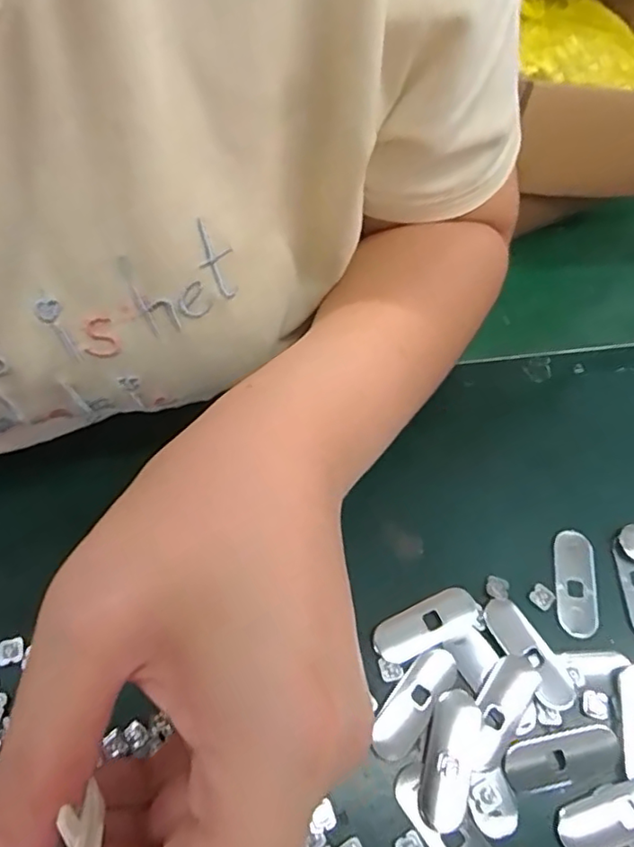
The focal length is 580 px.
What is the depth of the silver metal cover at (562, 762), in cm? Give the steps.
Edges: (503, 768), (620, 748)
Physical size ≈ 5.0 cm
Size in pixels = √((620 − 503)² + (768 − 748)²) = 119 px
Depth = focal length × physical size ÷ size in pixels = 580 × 5.0 ÷ 119 = 24.4 cm
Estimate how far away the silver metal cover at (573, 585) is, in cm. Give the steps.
Edges: (571, 530), (579, 639)
Physical size ≈ 5.2 cm
Size in pixels = √((579 − 571)² + (639 − 530)²) = 109 px
Depth = focal length × physical size ÷ size in pixels = 580 × 5.2 ÷ 109 = 27.7 cm
